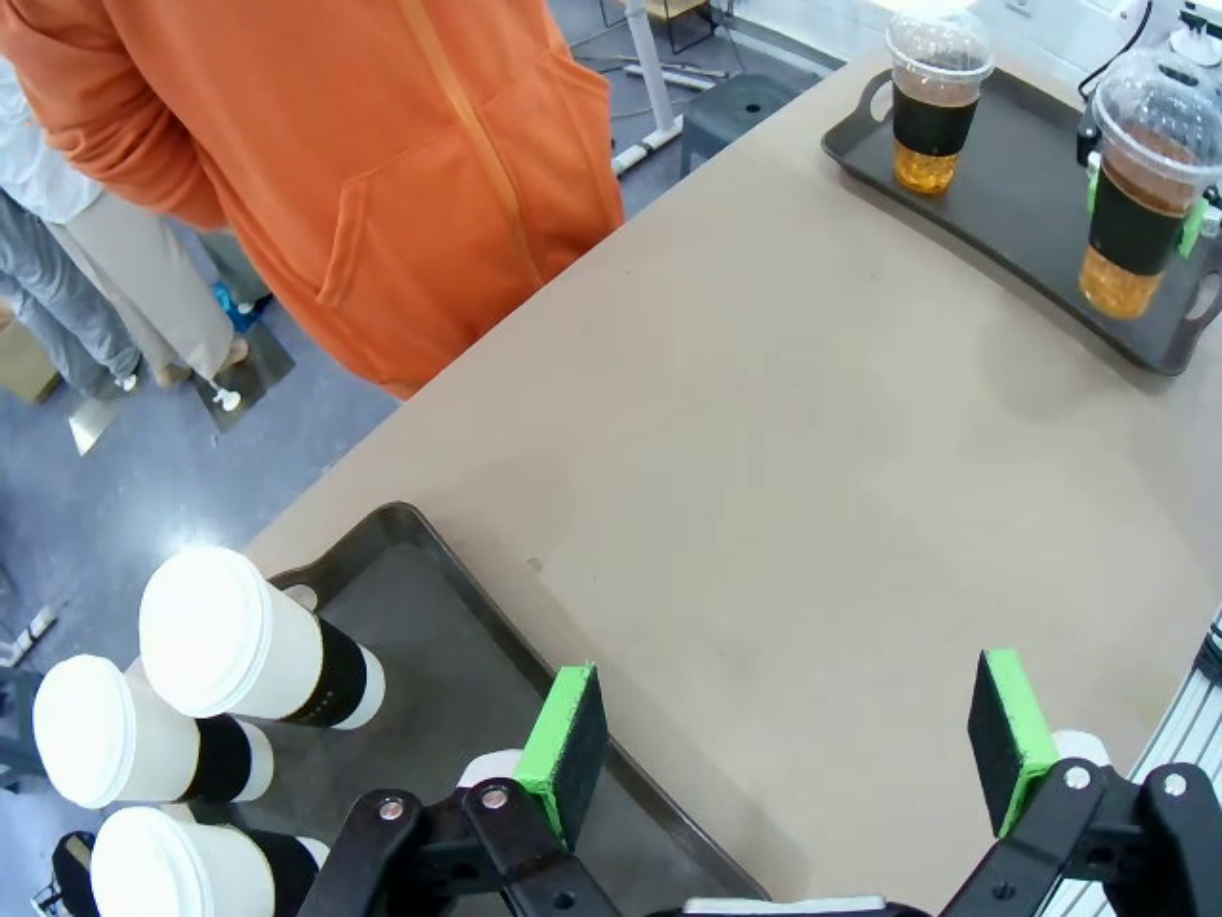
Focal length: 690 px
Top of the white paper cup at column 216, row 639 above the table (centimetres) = 17.7
